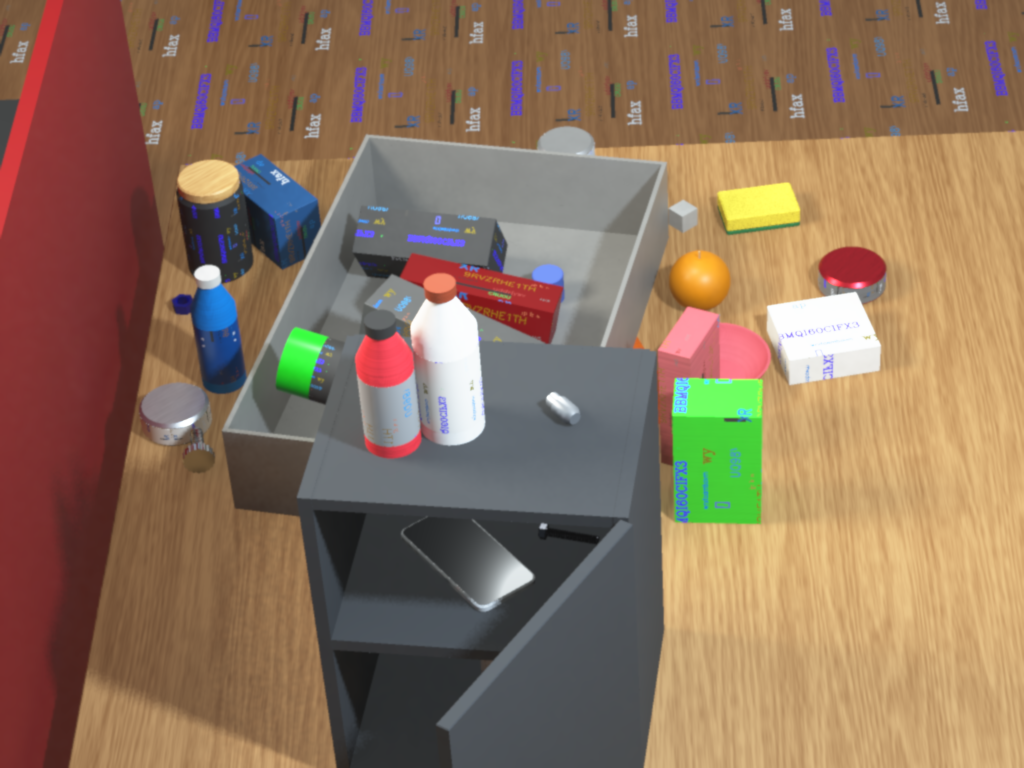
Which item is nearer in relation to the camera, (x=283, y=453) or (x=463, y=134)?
(x=283, y=453)

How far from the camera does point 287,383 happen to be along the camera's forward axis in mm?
3042

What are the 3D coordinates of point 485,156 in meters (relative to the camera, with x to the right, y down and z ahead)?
(-0.034, -0.295, 3.437)

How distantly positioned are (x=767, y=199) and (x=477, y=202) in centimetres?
38.0

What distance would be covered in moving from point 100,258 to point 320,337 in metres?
0.394

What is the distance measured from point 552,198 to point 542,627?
46.31 inches

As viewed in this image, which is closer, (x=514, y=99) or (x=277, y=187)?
(x=277, y=187)

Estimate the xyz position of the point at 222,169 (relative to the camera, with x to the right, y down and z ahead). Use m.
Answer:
(-0.369, -0.274, 3.384)

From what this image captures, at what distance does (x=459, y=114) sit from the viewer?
5.202 meters

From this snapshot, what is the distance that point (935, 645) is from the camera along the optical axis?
2.868 metres

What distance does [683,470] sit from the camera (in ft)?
9.801

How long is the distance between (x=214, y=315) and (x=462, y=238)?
340mm

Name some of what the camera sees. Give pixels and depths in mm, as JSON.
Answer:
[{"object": "bottle", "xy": [217, 334], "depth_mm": 3204}, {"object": "bolt", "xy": [198, 453], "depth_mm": 3133}]

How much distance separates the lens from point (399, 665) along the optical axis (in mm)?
2871

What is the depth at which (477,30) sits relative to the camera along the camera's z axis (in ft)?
17.828

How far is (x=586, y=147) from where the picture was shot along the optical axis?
11.264 ft

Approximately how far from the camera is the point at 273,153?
202.19 inches

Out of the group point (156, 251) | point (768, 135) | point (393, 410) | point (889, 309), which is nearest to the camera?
point (393, 410)
